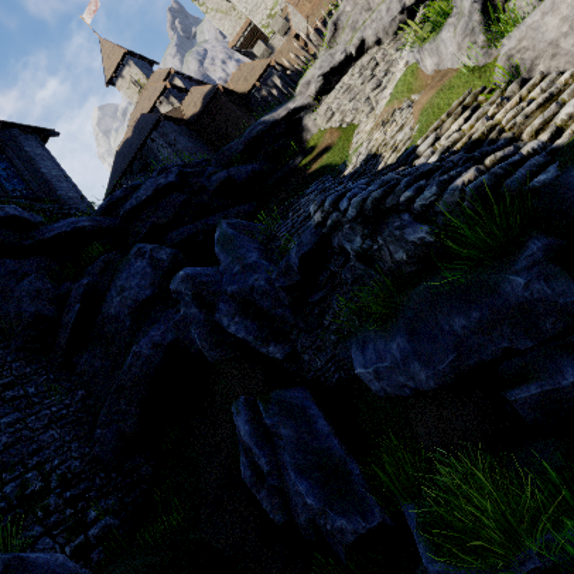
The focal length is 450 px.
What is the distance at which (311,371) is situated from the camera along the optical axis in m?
10.3

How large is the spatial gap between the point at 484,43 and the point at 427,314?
20.8ft

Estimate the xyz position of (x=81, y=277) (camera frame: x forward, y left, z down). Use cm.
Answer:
(1537, 686, -35)

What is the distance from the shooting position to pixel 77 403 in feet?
45.7

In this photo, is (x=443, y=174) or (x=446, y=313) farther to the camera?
(x=443, y=174)

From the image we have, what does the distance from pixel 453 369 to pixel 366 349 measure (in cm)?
185

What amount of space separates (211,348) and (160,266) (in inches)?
206

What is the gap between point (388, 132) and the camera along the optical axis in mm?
10766

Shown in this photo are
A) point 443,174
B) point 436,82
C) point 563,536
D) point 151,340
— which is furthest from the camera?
point 151,340

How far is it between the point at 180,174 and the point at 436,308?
49.2 feet

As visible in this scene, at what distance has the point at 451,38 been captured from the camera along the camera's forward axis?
8.99m

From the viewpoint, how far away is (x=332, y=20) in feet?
64.1

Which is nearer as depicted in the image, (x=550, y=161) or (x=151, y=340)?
(x=550, y=161)

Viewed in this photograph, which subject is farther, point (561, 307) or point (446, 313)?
point (446, 313)

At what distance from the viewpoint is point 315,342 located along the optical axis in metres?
9.76

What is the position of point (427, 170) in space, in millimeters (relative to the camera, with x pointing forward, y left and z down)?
(6194, -1984, -1645)

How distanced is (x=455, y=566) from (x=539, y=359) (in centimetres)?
220

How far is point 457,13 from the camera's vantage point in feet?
29.7

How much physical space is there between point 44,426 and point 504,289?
12838mm

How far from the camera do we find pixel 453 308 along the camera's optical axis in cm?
475

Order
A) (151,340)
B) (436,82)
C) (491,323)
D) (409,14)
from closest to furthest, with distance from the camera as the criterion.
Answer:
(491,323) → (436,82) → (151,340) → (409,14)

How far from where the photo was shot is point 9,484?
11366mm

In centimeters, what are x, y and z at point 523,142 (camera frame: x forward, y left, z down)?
(570, -310, -190)
